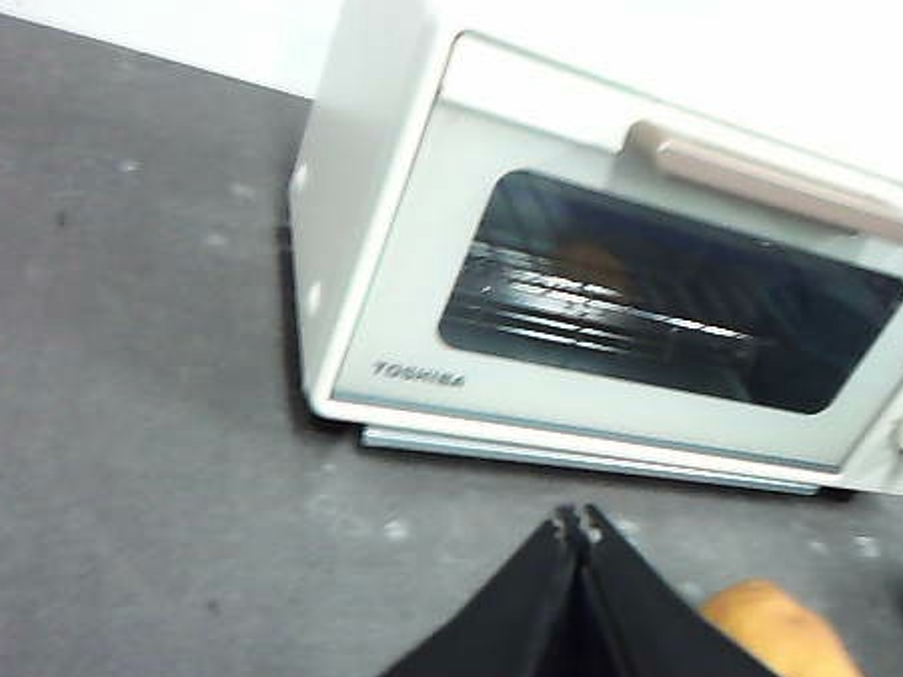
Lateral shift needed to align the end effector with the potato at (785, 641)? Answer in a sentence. Measured left/right from the fingertips, the potato at (785, 641) sits 8.0 centimetres right.
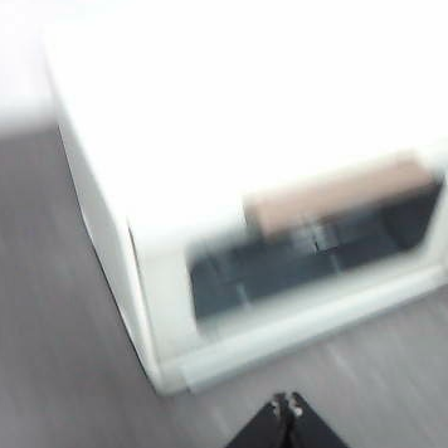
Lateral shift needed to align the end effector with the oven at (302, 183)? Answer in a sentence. Measured left/right from the fingertips, the oven at (302, 183) sits 1.0 centimetres right.
